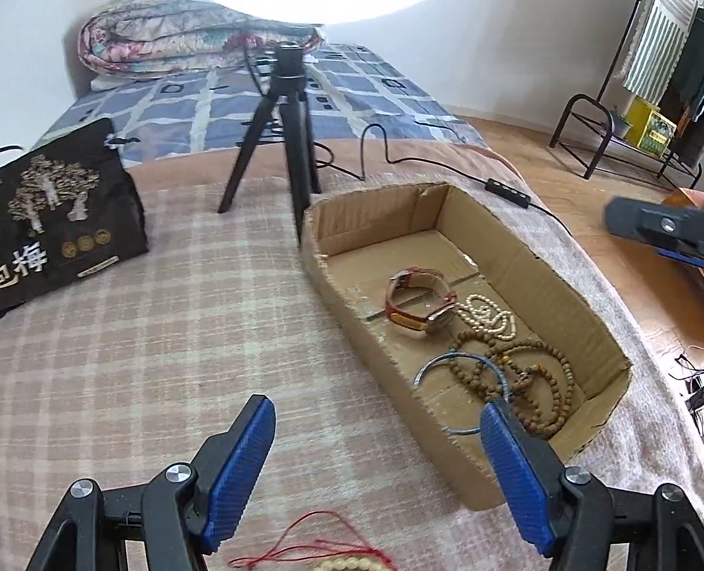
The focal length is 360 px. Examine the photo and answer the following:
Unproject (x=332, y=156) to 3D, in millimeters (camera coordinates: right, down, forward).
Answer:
(-29, -178, 473)

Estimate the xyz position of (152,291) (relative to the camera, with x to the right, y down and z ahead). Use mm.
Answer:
(-180, 3, 286)

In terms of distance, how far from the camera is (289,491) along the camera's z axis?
0.20 meters

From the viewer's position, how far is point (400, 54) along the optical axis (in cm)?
138.2

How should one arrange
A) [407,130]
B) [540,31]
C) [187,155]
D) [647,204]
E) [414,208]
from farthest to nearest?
[540,31]
[407,130]
[187,155]
[414,208]
[647,204]

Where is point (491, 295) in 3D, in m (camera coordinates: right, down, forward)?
(0.135, 0.009, 0.327)

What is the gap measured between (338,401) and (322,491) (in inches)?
2.61

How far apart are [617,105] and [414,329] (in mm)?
2141

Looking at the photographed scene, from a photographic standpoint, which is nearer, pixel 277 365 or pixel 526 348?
pixel 277 365

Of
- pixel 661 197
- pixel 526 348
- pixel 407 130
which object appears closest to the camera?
pixel 526 348

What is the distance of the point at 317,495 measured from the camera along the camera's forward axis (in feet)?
0.64

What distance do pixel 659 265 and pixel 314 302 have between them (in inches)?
59.26

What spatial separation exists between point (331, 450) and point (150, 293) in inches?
8.14

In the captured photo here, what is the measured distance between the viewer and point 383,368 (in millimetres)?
220

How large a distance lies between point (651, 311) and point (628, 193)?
104.4cm

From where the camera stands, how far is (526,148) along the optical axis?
5.051 feet

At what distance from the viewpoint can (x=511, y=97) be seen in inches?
64.15

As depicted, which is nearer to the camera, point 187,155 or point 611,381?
point 611,381

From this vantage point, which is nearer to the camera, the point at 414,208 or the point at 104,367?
the point at 104,367

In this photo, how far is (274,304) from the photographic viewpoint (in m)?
0.29

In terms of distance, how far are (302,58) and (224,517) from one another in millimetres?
298

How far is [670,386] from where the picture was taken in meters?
0.27

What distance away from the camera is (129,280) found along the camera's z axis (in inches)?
11.49
